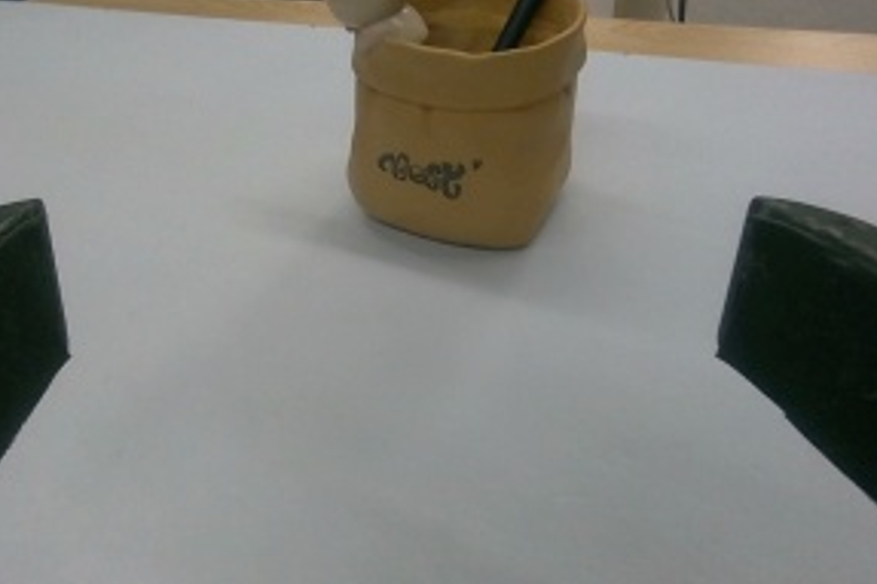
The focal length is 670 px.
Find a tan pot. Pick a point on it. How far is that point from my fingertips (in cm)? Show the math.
Where the fingertips would meet: at (396, 277), depth ~ 11.2 cm
Tan pot: at (466, 108), depth ~ 20.8 cm
Forward = object depth - fingertip depth = 20.8 - 11.2 = 9.6 cm
Right of the fingertips ~ 2.9 cm
Down from the fingertips ~ -4.7 cm
Straight-line distance = sqrt(forward**2 + right**2 + down**2) = sqrt(9.6**2 + 2.9**2 + (-4.7)**2) = 11.1 cm
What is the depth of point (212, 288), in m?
0.246
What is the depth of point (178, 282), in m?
0.251
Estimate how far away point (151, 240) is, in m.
0.276
